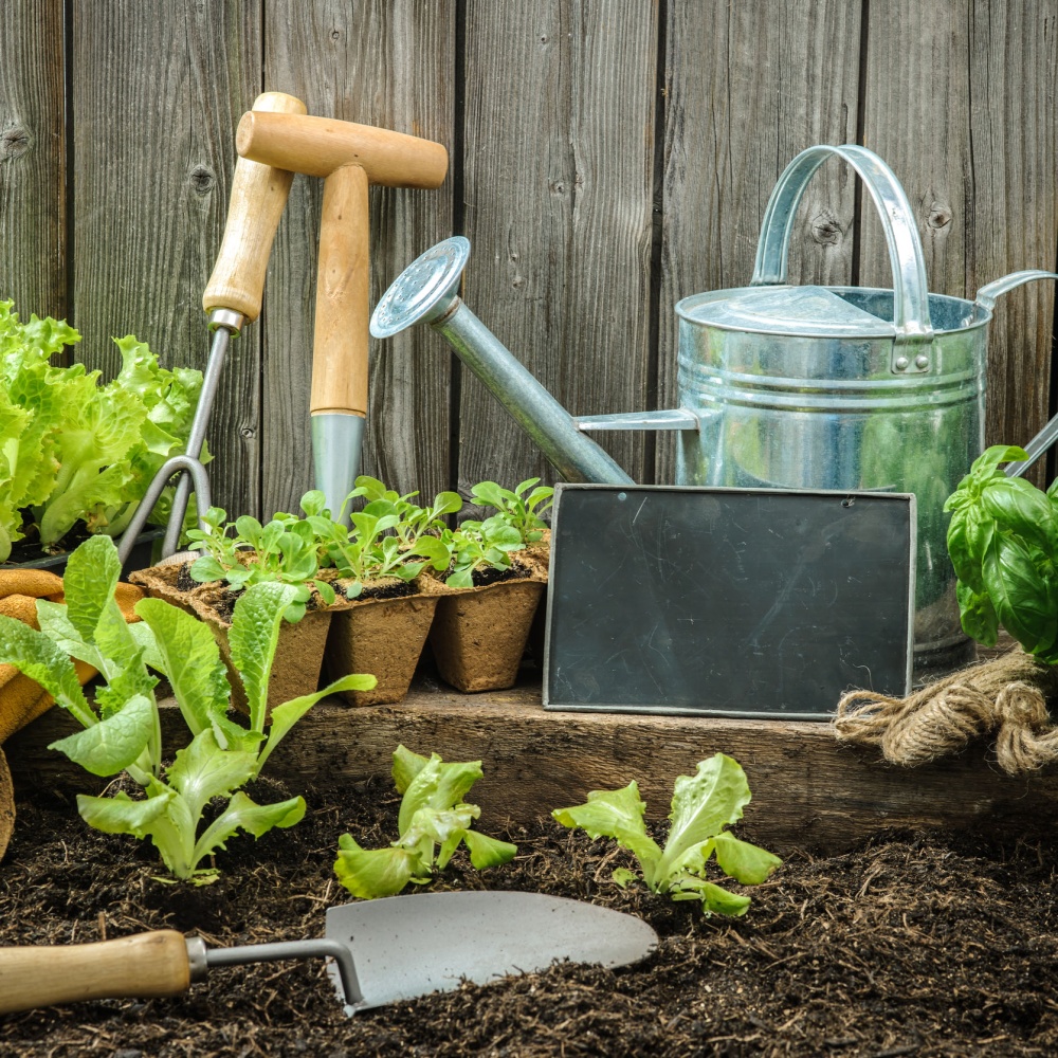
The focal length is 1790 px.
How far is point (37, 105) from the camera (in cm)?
109.1
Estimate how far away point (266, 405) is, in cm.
112.2
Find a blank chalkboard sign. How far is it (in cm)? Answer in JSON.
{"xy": [728, 599], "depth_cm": 94.0}
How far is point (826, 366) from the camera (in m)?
0.924
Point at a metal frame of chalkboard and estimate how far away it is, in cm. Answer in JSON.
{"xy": [692, 489], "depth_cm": 94.4}
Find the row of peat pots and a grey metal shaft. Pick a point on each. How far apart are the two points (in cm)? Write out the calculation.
Row of peat pots: pixel (385, 630), depth ≈ 92.9 cm
Grey metal shaft: pixel (202, 417), depth ≈ 104.1 cm
Difference in the image plane ≈ 16.4 cm
Depth difference = 104.1 − 92.9 = 11.2 cm
Distance = √(difference in the image plane² + depth difference²) = √(16.4² + 11.2²) = 19.9 cm
